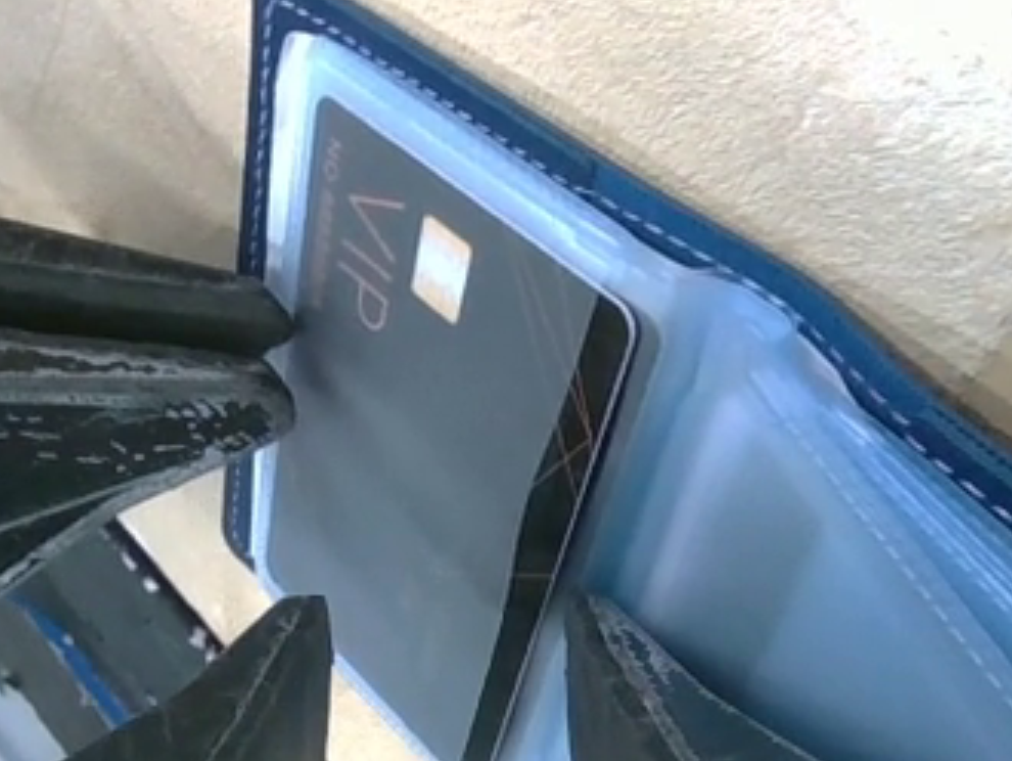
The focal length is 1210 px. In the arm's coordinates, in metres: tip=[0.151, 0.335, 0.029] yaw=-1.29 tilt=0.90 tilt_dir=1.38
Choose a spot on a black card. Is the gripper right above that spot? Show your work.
Black card: pixel (452, 360)
Where the gripper would land: (493, 597)
Gap right in the picture: about -0.007 m
Gap up in the picture: about 0.030 m
Picture right, in the arm's axes = (cos(yaw), sin(yaw)) = (cos(-1.29), sin(-1.29)) = (0.277, -0.961)
Picture up, in the arm's axes = (-sin(yaw), cos(yaw)) = (0.961, 0.277)
Move = gap right * picture right + gap up * picture up = -0.007 * (0.277, -0.961) + 0.030 * (0.961, 0.277) = (0.027, 0.015) m
Target = tip + move = (0.151, 0.335) + (0.027, 0.015) = (0.178, 0.350) m
Distance to move = sqrt(0.027^2 + 0.015^2) = 0.031 m
Lined up (within 0.02 m)? 0.031 >= 0.02, so no
